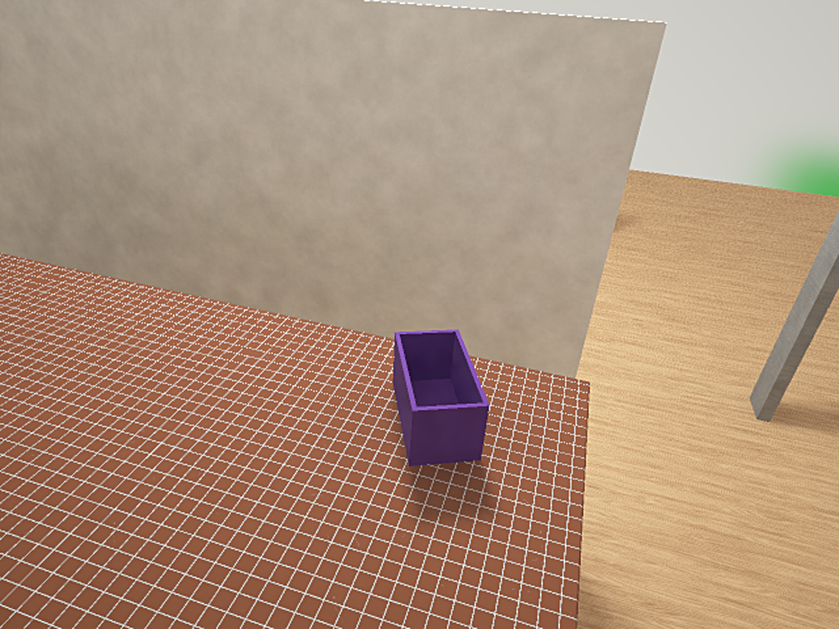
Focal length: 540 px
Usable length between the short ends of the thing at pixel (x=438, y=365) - 15 cm
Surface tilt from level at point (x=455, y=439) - 90 degrees
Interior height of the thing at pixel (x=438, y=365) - 8 cm
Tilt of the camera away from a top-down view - 59 degrees
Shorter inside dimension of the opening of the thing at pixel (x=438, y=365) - 8 cm
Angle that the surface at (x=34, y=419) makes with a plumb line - 90 degrees
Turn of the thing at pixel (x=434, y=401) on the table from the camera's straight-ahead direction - 11 degrees
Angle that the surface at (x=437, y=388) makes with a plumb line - 90 degrees
